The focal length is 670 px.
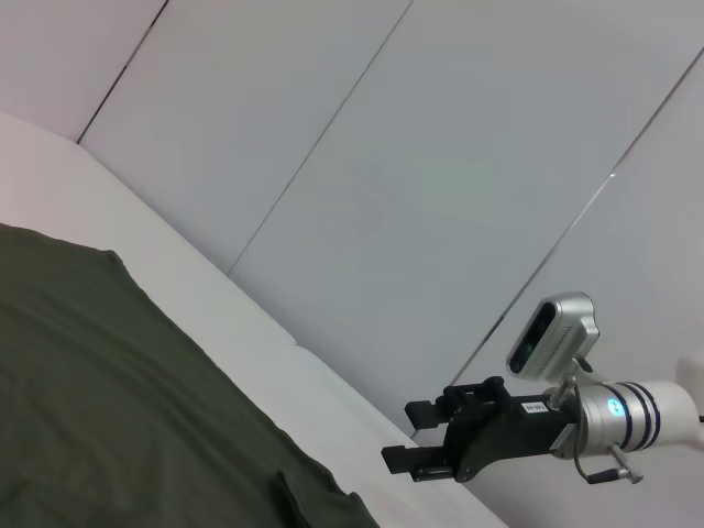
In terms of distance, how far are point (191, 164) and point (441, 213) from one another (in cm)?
42.6

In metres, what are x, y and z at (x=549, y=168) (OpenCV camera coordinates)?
(0.273, -0.133, 0.899)

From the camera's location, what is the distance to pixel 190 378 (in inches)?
23.37

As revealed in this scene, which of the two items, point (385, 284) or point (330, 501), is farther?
point (385, 284)

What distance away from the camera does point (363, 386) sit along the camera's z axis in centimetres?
95.2

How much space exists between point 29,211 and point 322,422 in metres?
0.392

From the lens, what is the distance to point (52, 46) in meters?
1.030

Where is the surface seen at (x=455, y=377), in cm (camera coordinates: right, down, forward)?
(15.1, 14.9, 90.9)

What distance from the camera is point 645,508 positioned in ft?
2.647

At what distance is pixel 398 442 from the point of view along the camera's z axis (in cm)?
84.1

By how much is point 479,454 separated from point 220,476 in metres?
0.197

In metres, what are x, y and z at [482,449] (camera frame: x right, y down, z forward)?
(0.106, 0.140, 0.520)

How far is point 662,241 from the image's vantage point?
0.839 meters

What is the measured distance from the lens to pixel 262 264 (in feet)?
3.395

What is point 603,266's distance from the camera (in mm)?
860

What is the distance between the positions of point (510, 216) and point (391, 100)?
0.251 m

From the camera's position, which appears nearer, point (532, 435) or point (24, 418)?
point (24, 418)

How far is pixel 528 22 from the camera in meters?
0.935

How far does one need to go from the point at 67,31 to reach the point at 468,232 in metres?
0.678

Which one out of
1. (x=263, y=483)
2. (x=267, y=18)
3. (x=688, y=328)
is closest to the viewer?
(x=263, y=483)

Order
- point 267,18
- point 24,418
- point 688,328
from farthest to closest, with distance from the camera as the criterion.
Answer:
point 267,18
point 688,328
point 24,418

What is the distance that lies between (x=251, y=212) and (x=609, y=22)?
0.573 metres
